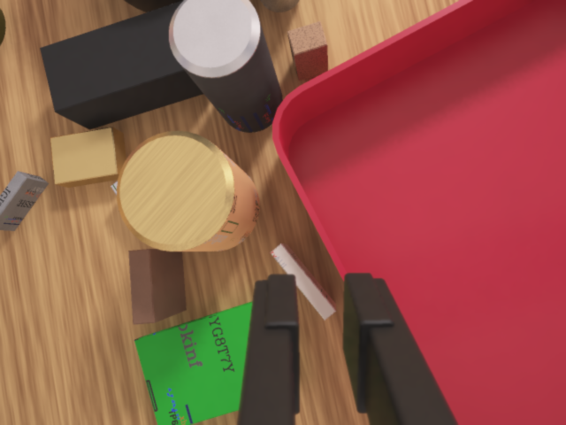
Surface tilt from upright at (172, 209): 90 deg
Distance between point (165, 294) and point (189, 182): 10 cm
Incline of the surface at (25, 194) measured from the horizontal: 90 deg
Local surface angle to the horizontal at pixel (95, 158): 0 deg
